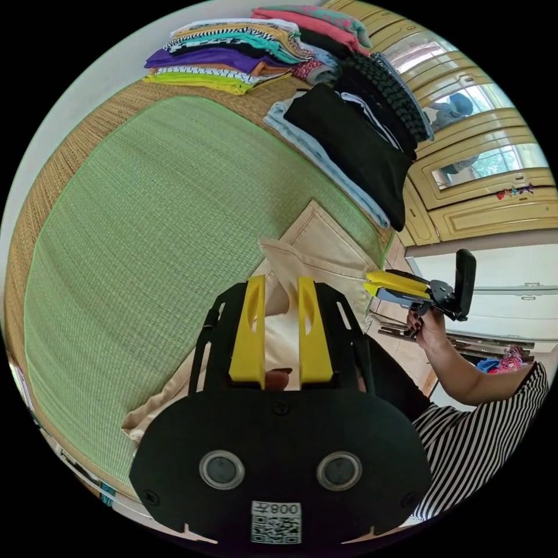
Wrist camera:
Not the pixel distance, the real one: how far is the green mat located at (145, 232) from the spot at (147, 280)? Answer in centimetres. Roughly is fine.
It's about 8 cm.
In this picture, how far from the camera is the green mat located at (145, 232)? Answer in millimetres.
216 mm or so.
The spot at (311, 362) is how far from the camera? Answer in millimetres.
Estimated at 67 mm.
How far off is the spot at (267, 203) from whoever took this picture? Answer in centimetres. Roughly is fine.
About 29 cm from the camera.
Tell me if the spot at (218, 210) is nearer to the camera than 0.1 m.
No
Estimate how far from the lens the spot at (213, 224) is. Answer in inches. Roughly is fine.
It's roughly 10 in from the lens.
